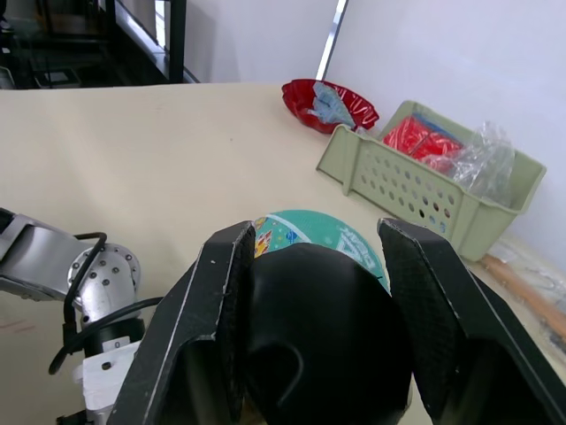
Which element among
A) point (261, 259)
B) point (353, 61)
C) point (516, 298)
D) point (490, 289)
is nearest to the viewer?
point (490, 289)

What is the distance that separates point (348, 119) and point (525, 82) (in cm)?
33.9

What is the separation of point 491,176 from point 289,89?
0.49 meters

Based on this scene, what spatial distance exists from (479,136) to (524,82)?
19.0 centimetres

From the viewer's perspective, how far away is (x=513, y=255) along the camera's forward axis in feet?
1.87

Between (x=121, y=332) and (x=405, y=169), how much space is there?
1.455ft

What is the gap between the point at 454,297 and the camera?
0.06 meters

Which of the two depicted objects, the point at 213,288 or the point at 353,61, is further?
the point at 353,61

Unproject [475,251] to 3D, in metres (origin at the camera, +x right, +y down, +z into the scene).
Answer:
(0.289, 0.062, 0.513)

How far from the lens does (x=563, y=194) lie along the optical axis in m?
0.62

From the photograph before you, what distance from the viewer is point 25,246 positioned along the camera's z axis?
0.28 meters

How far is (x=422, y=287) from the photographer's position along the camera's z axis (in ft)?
0.23

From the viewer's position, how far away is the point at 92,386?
22.6 cm

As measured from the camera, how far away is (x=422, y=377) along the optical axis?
0.07m

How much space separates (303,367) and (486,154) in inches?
23.25

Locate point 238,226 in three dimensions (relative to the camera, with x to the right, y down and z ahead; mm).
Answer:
(-12, 4, 90)

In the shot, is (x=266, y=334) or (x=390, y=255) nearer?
(x=266, y=334)

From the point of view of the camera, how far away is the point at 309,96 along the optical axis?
85.3cm

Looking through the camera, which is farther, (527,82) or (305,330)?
(527,82)

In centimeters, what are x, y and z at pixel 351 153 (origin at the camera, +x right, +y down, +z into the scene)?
(11.6, -9.6, 58.2)

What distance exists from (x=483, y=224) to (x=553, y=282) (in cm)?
18.6

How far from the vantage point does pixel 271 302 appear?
0.07 metres

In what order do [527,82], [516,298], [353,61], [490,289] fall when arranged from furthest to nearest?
1. [353,61]
2. [527,82]
3. [516,298]
4. [490,289]
